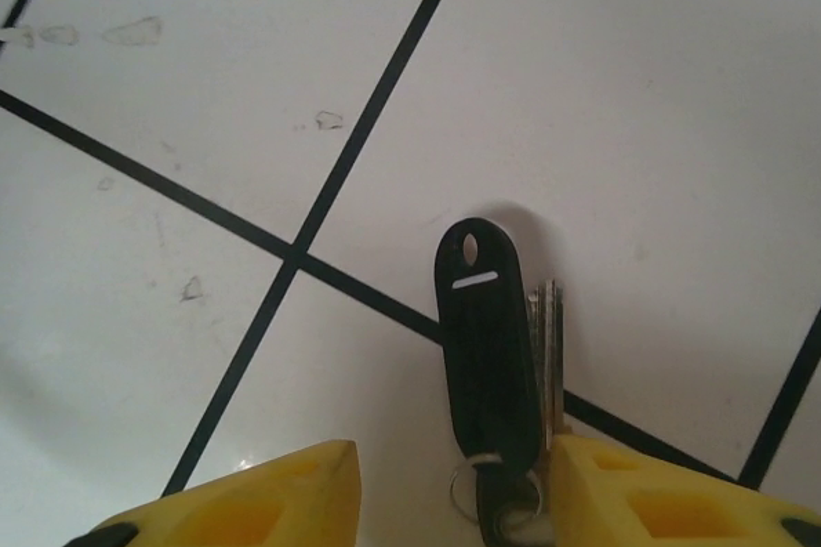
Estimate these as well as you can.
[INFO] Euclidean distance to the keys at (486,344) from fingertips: 23 mm.
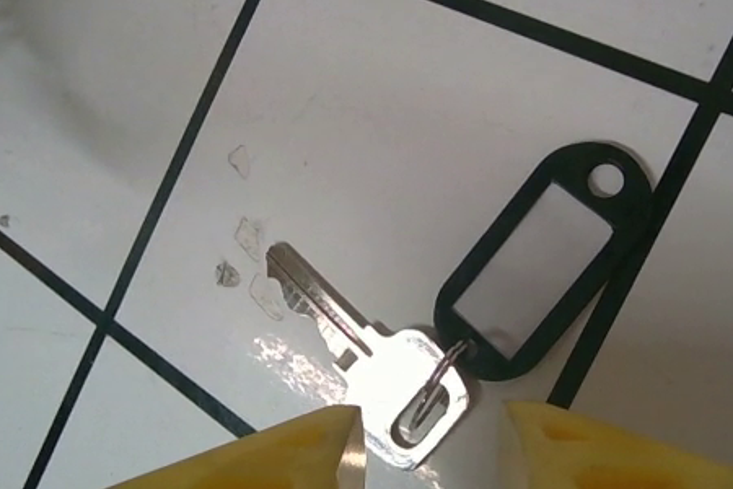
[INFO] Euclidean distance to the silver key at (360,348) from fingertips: 38 mm.
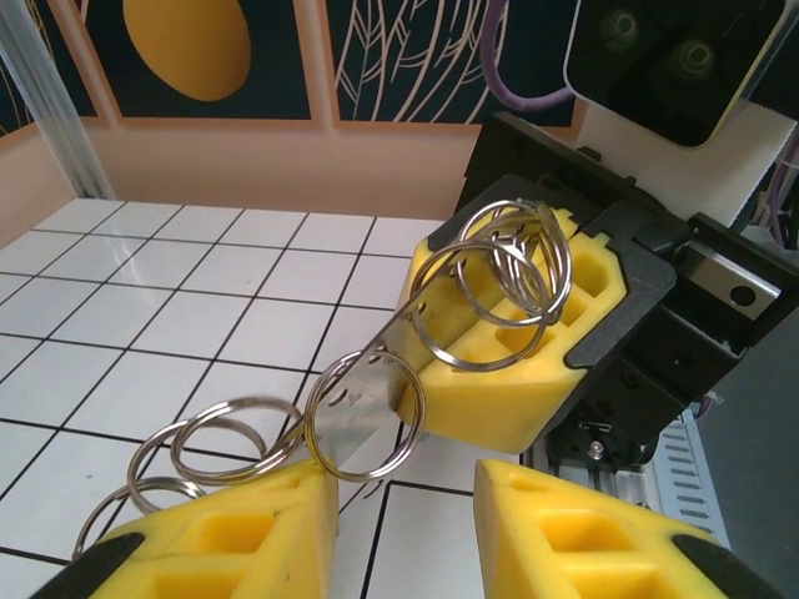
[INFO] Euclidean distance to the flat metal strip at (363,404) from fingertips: 17 mm.
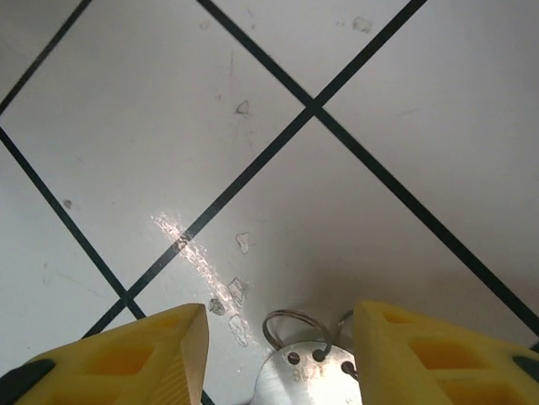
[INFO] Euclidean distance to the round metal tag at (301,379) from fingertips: 44 mm.
